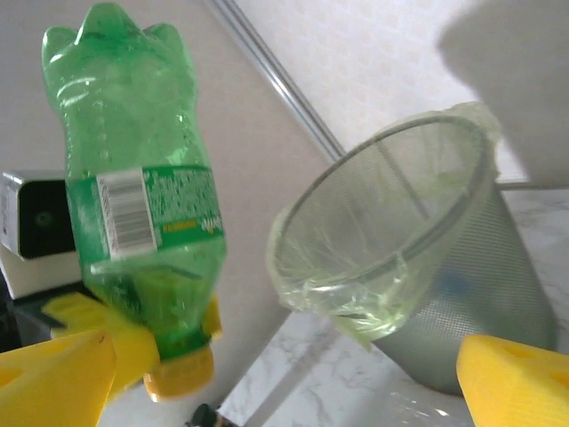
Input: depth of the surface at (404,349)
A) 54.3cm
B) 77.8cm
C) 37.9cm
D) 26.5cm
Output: C
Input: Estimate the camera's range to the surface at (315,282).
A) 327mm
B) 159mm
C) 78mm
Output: A
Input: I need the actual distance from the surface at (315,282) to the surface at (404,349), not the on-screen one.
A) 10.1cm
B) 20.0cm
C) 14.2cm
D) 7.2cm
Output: C
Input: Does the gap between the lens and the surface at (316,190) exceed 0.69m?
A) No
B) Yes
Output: A
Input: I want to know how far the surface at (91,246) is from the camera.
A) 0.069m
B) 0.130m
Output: B
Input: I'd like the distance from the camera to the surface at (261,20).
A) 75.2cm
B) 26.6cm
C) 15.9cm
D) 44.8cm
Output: A
